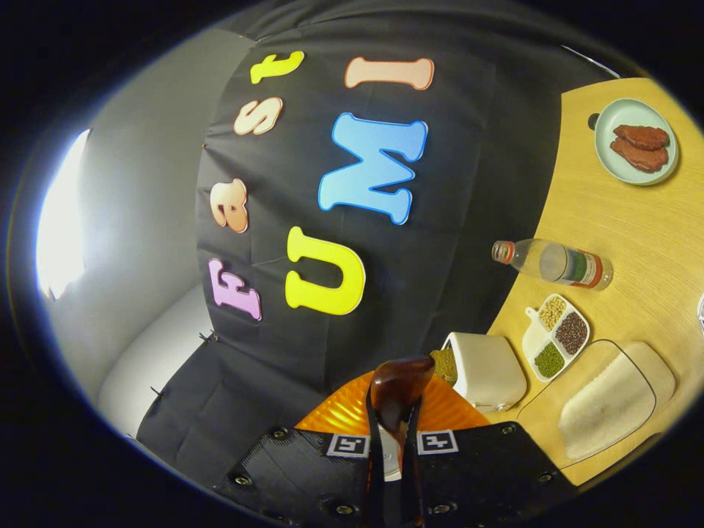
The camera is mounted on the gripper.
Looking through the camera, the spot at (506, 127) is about 432 mm away.
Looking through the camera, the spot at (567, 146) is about 306 mm away.
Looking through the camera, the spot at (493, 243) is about 572 mm away.
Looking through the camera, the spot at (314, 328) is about 879 mm away.
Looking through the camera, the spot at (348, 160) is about 640 mm away.
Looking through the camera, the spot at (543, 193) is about 462 mm away.
